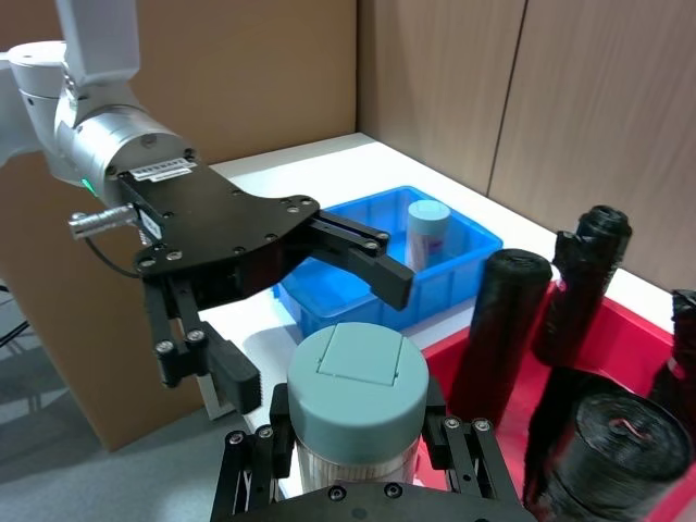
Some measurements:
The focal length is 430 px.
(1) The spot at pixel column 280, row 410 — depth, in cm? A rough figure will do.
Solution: 14 centimetres
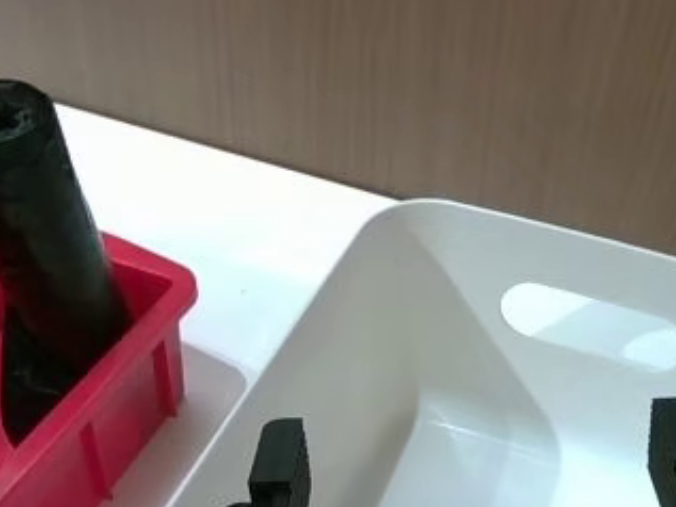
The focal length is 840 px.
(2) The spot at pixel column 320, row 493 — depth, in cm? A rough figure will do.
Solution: 35 centimetres
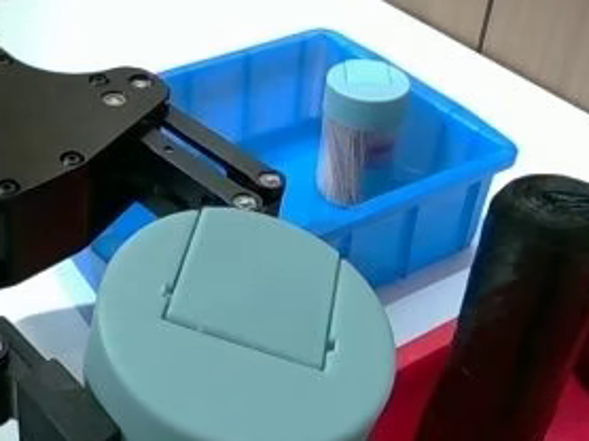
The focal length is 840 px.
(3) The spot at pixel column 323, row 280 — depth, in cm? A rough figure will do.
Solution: 15 centimetres
